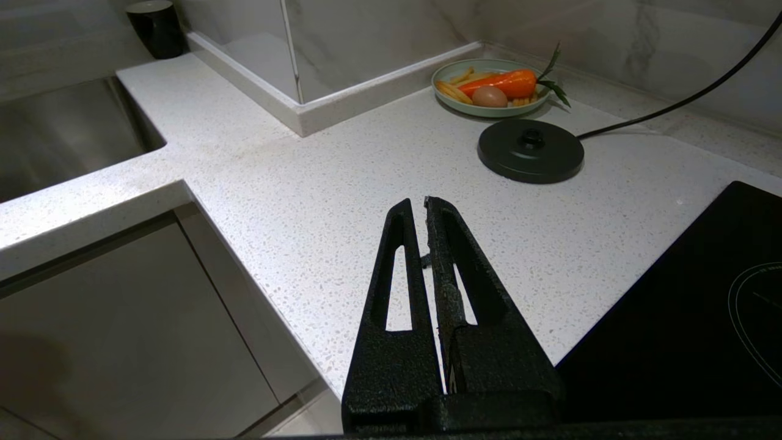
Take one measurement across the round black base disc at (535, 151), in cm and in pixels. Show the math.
Physical size ≈ 13.8 cm
Edge pixels: (478, 144), (583, 158)
Size in the image = √((583 - 478)² + (158 - 144)²) = 106 px
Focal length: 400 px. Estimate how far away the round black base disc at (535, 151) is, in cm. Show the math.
Distance from the camera = focal length × physical size / size in the image = 400 × 13.8 / 106 = 52.1 cm
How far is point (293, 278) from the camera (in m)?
0.40
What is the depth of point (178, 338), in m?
0.70
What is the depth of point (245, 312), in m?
0.77
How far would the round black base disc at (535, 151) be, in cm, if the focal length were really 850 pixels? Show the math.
Distance from the camera = focal length × physical size / size in the image = 850 × 13.8 / 106 = 110.7 cm
